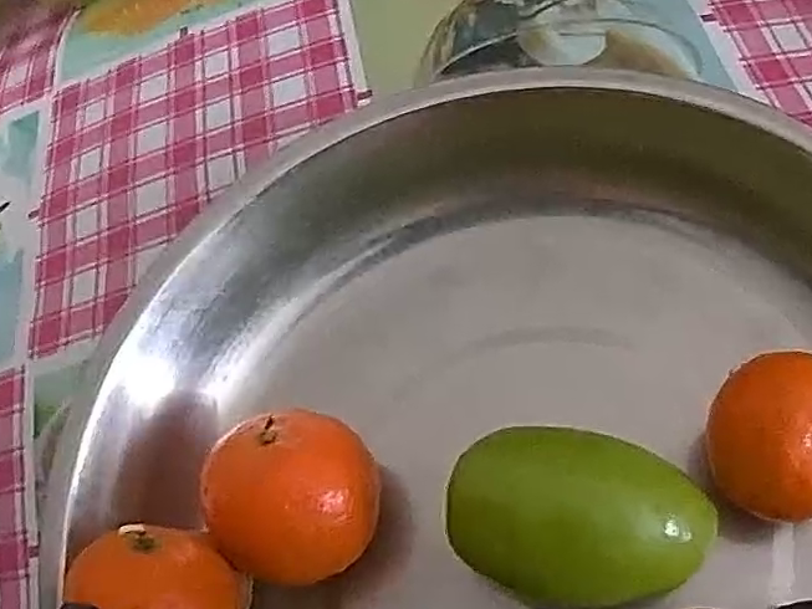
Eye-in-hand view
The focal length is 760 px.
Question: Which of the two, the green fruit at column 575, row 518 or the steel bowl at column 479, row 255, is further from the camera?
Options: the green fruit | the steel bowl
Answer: the steel bowl

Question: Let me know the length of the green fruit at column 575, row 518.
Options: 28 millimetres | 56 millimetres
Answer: 56 millimetres

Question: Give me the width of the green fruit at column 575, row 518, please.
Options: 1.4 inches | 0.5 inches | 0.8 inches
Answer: 1.4 inches

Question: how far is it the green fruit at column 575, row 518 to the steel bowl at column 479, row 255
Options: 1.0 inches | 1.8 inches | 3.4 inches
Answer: 3.4 inches

